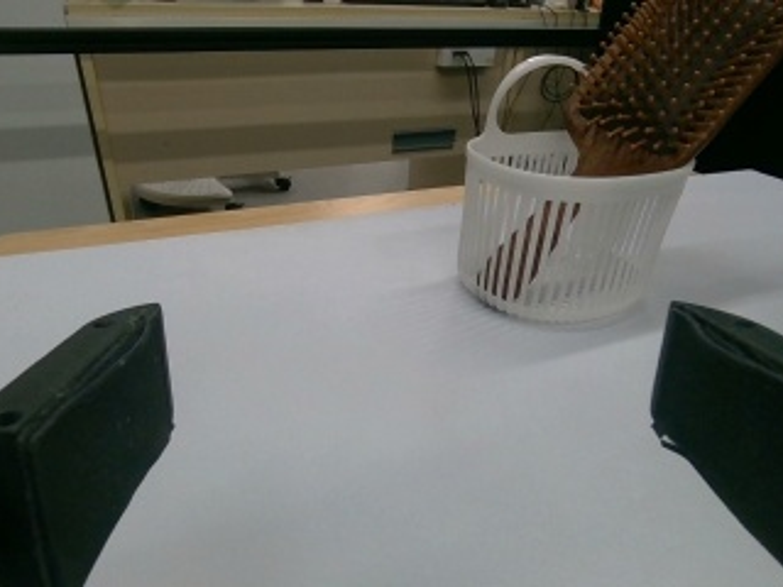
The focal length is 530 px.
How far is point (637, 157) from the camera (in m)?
0.31
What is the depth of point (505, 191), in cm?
29.5
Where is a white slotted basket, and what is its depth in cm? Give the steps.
Position in the image: (564, 233)
Edge pixels: (467, 158), (663, 234)
Apparent size = √((663 - 467)² + (234 - 158)²) = 210 px
Real size ≈ 12.4 cm
Distance from the camera = focal length × real size / apparent size = 530 × 12.4 / 210 = 31.3 cm
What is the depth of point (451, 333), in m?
0.31
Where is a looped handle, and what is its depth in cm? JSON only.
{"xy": [537, 62], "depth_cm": 32.5}
